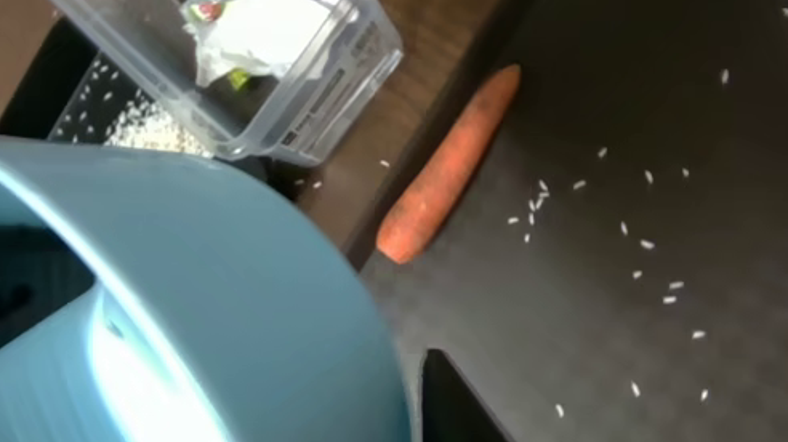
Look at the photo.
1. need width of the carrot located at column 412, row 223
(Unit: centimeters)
2.3 cm.
